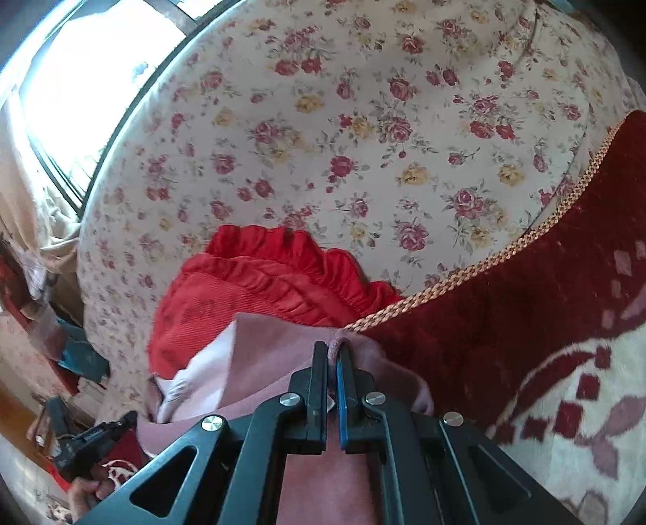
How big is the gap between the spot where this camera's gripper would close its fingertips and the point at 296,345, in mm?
51

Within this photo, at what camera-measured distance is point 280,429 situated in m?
0.067

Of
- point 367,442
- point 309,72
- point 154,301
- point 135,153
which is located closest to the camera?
point 367,442

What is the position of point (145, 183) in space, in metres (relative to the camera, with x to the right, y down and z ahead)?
(-0.270, -0.156, 0.282)

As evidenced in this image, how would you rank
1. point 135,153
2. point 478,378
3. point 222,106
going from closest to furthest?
point 478,378, point 222,106, point 135,153

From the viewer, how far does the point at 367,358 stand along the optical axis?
0.147 metres

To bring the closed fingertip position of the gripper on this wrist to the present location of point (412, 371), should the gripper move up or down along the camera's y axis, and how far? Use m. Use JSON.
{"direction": "down", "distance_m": 0.022}

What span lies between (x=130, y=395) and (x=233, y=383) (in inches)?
24.16

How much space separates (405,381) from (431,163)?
195mm

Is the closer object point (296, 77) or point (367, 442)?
point (367, 442)

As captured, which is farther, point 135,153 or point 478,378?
point 135,153

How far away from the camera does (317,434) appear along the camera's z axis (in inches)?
2.69

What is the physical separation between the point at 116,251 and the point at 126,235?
2.70 inches

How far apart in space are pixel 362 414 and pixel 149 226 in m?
0.393

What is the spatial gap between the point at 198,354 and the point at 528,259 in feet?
0.995

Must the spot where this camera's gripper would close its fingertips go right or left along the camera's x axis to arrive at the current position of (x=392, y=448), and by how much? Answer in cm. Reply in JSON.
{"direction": "right", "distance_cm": 1.7}

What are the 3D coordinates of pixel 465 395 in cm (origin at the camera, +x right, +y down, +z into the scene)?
(10.1, 7.8, 14.7)

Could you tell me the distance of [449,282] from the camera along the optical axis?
0.175m

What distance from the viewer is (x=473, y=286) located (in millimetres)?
167

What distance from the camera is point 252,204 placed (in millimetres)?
273

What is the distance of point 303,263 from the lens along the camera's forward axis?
0.762 feet

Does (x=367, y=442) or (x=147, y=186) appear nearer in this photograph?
(x=367, y=442)

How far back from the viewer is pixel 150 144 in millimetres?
257

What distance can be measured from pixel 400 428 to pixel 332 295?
0.151 m

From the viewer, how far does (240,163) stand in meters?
0.254

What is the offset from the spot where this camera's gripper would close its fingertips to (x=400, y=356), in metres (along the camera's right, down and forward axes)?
(0.051, 0.012, 0.032)

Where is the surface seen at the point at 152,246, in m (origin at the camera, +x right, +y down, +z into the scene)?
(-0.273, -0.063, 0.323)
